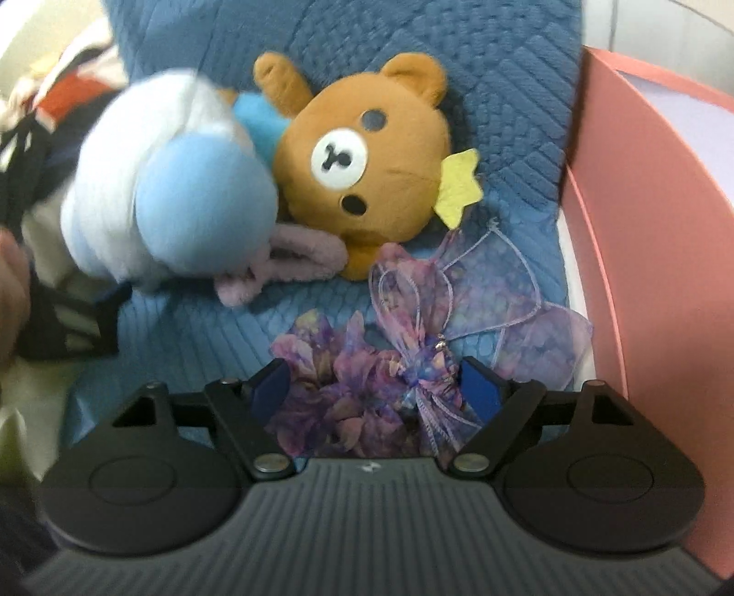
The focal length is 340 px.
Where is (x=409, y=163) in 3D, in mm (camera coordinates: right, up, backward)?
(22, 65, -171)

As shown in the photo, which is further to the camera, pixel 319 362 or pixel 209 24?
pixel 209 24

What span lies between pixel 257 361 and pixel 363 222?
10.3 centimetres

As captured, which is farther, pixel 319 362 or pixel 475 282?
pixel 475 282

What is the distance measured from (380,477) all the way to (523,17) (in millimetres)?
213

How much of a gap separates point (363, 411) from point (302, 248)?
0.100 meters

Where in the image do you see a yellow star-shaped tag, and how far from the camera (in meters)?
[458, 188], 0.175 meters

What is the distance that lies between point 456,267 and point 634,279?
0.106 meters

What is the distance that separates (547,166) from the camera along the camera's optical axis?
0.189 metres

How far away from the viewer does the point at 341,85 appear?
0.588ft

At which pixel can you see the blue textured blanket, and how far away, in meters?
(504,69), 0.155 meters

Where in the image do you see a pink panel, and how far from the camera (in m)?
(642,229), 0.107 m

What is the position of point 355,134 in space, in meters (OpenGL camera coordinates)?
(-0.007, 0.082, -0.169)

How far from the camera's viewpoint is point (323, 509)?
0.044 meters

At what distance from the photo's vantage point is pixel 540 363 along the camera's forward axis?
16.1cm

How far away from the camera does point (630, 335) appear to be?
0.113 m

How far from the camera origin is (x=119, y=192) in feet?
0.394

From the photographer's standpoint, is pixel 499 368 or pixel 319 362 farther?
pixel 499 368

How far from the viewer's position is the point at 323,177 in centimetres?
17.9

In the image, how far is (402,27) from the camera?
15.8cm
